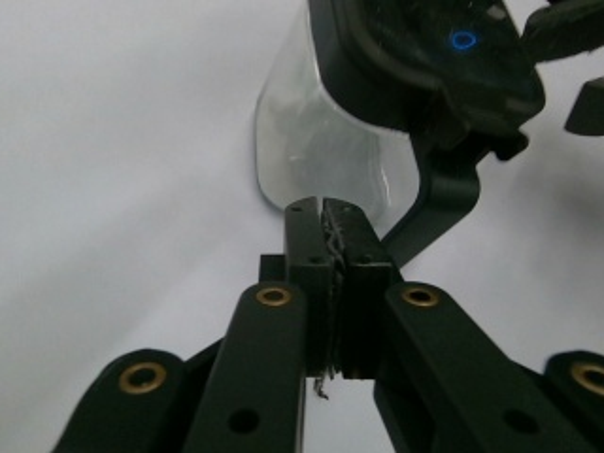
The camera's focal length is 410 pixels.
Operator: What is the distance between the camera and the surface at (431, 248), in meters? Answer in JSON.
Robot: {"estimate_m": 0.208}
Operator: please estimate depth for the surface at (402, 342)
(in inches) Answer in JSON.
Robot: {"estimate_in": 2.6}
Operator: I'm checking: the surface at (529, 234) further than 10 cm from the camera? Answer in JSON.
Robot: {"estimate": true}
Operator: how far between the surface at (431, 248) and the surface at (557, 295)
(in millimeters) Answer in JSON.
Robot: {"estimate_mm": 82}
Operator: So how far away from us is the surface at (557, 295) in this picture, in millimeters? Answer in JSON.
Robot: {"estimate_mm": 229}
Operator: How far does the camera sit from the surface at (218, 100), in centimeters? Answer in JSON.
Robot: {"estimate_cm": 19.6}
